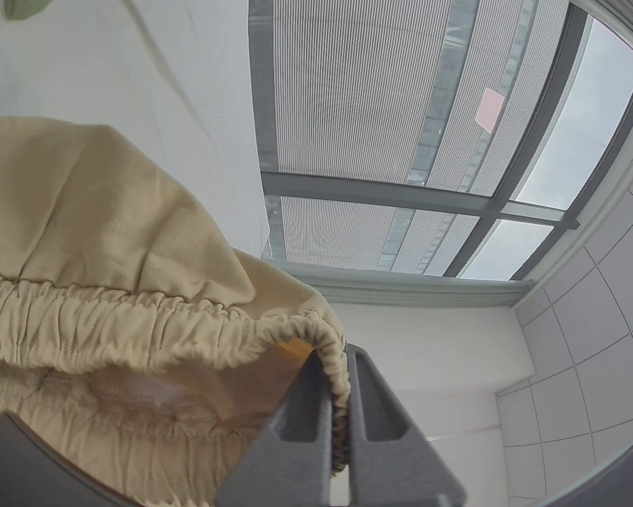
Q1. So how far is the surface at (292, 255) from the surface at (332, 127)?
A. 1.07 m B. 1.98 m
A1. A

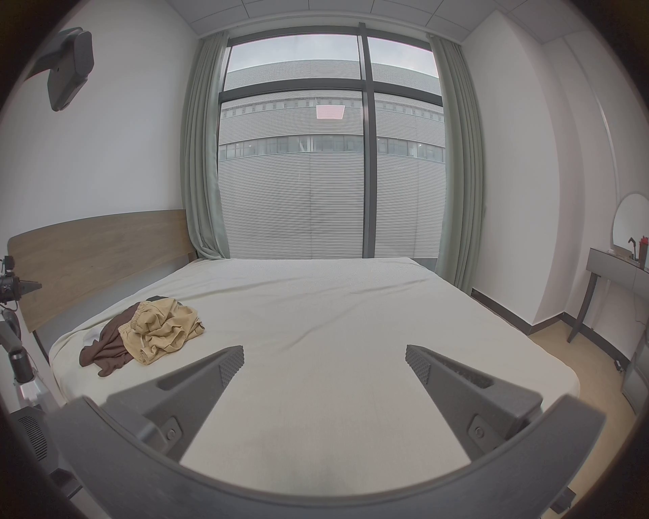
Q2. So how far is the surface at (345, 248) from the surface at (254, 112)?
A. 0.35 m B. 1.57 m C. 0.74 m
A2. B

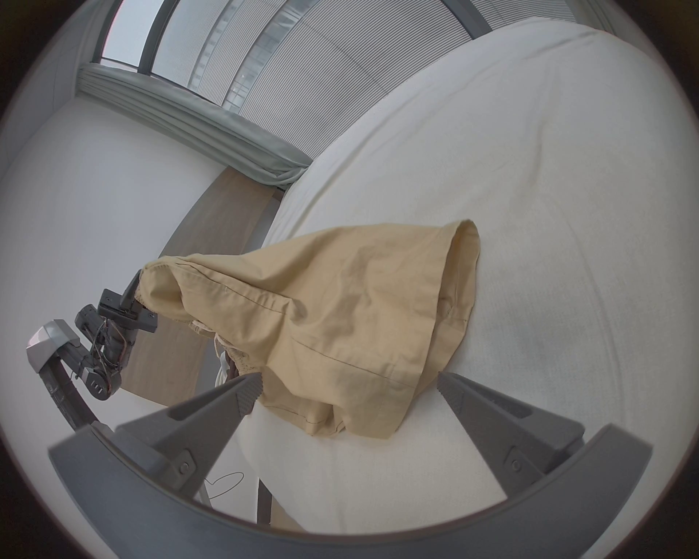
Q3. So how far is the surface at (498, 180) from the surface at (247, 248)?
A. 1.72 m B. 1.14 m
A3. B

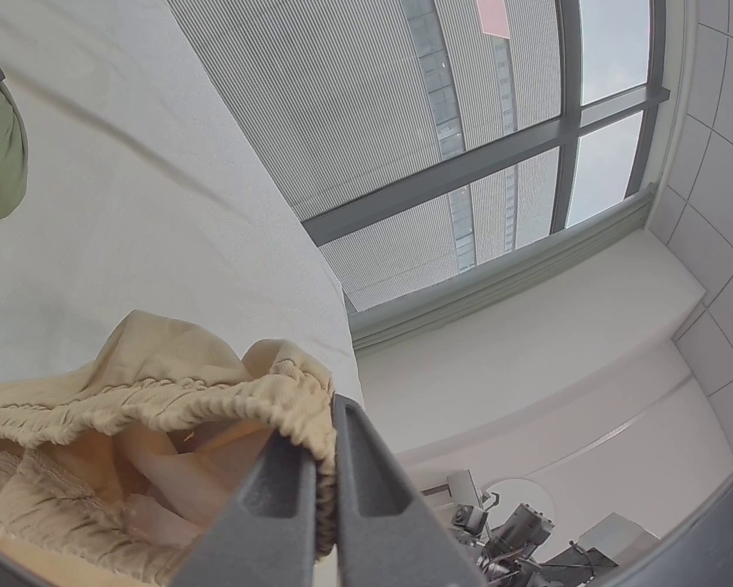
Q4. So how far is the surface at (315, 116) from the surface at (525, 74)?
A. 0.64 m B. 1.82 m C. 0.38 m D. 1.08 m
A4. D

